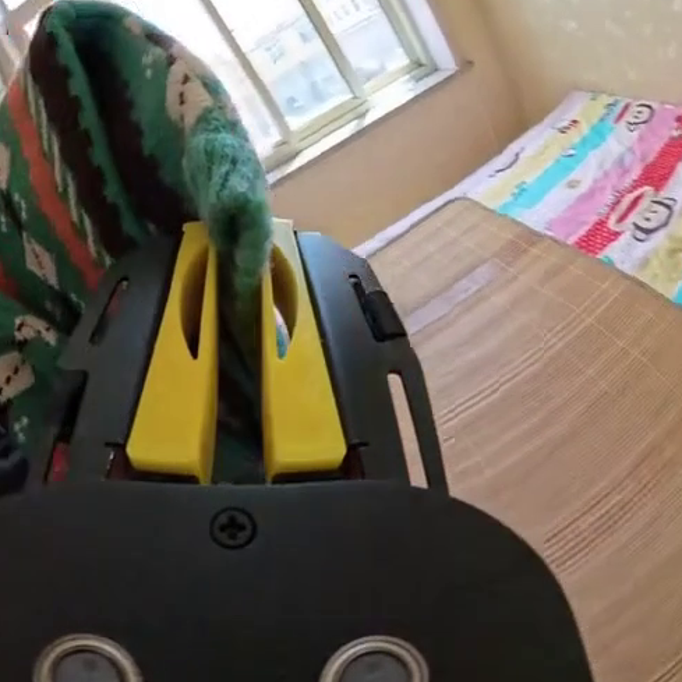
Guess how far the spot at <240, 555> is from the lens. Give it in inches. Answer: 2.0 inches.
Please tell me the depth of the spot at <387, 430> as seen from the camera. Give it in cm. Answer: 7.5 centimeters.
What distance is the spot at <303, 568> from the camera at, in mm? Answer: 51 millimeters.
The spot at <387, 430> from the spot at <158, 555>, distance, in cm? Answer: 4.4 centimeters.
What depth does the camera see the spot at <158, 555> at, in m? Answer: 0.047 meters.
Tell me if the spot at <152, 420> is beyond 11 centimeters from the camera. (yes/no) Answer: No.
